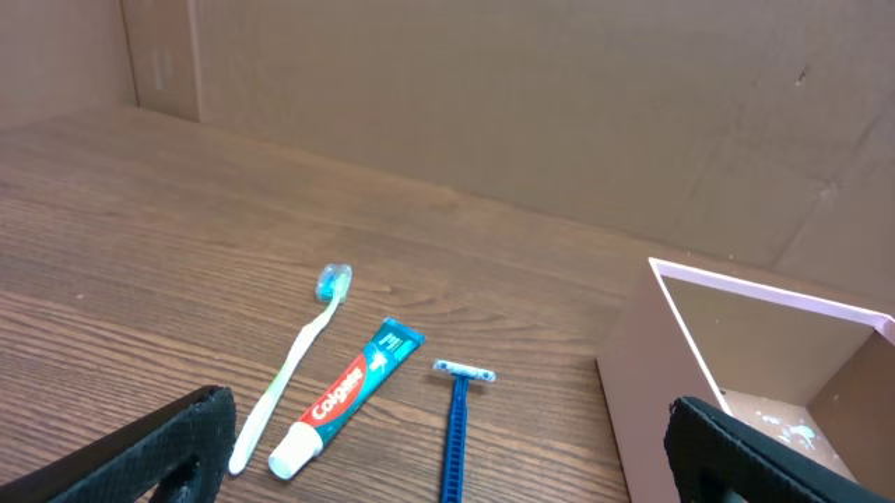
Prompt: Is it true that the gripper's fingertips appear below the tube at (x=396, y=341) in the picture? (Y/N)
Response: Y

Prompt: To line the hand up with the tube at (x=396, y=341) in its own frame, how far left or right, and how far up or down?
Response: left 38 millimetres / down 135 millimetres

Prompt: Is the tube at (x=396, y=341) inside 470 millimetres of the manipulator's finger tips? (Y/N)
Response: Y

